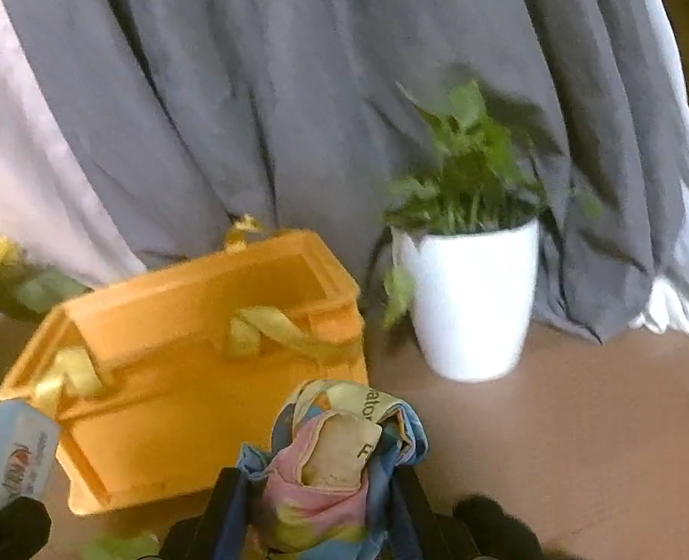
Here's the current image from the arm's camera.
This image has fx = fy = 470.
Q1. Tell me how far into the scene the bunched colourful cloth at (328, 501) sits, measured from the camera.
A1. approximately 9.8cm

Q2. The white potted plant at (469, 296) — depth?
A2. approximately 38.9cm

Q3. What is the direct line distance between the white potted plant at (469, 296) and point (671, 409)?
A3. approximately 22.3cm

Q4. How far off is point (260, 54) from whoever took this picture?
A4. approximately 42.4cm

Q5. distance camera point (677, 421)
A5. approximately 32.7cm

Q6. Between point (259, 102) and point (671, 409), which is nearer the lens?
A6. point (671, 409)

Q7. I'm trying to figure out if point (548, 116) or point (222, 500) is closer to the camera. Which?
A7. point (222, 500)

Q8. Estimate depth: point (267, 90).
A8. approximately 43.8cm

